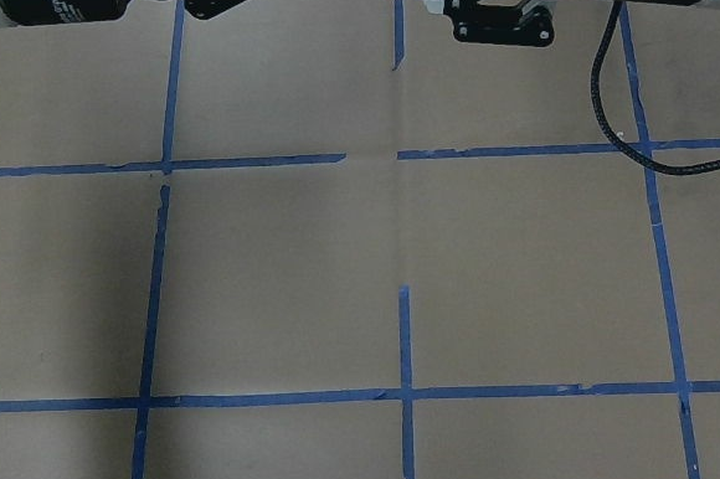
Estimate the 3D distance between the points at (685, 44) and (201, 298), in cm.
56.4
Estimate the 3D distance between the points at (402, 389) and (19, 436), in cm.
35.2
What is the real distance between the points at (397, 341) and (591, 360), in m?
0.178
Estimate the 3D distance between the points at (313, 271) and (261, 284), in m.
0.052
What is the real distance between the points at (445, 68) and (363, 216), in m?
0.186
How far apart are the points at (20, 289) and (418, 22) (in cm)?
49.1
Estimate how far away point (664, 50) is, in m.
0.915
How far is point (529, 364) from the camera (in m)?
0.792
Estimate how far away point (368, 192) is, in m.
0.867
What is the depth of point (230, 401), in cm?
79.2
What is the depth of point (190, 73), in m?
0.941
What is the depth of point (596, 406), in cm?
77.3
